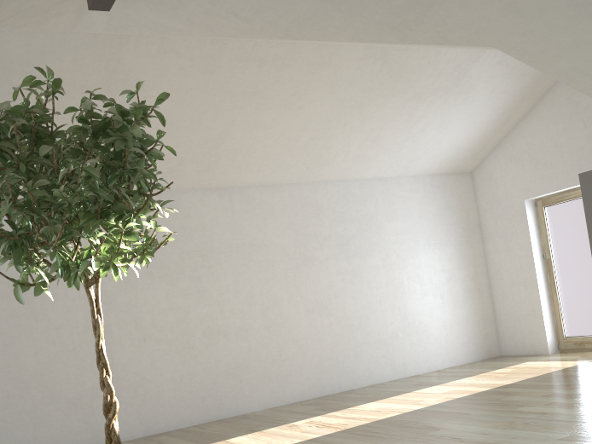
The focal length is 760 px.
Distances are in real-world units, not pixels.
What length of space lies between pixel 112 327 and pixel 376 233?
375 centimetres

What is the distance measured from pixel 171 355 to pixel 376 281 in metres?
2.99

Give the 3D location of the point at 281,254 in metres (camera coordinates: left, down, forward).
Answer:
(0.19, 0.41, 9.63)

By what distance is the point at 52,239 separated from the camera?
2.26 m

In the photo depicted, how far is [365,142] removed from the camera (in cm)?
954

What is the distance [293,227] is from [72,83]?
3.58m

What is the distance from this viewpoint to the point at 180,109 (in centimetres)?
786

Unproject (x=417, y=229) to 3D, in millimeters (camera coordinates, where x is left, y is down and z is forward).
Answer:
(-1714, 107, 10628)

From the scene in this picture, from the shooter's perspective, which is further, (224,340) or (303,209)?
(303,209)

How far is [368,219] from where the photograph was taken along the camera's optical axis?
10.3m

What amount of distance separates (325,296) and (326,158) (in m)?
1.76

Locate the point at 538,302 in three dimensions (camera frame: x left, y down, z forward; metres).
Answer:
(-3.34, 1.11, 10.18)

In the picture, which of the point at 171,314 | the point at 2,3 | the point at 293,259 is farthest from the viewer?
the point at 293,259

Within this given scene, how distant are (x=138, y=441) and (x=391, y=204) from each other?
4648mm

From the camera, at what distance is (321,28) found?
18.6 feet

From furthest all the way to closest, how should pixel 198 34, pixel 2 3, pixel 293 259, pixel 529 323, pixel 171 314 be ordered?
pixel 529 323, pixel 293 259, pixel 171 314, pixel 198 34, pixel 2 3

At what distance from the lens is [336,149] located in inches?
373

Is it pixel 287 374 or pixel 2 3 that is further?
pixel 287 374

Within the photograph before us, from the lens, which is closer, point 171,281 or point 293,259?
point 171,281

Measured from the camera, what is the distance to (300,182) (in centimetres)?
993

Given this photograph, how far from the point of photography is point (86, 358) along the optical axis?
8.38 meters

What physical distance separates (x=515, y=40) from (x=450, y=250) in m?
5.82

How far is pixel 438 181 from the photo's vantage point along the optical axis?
10934 millimetres
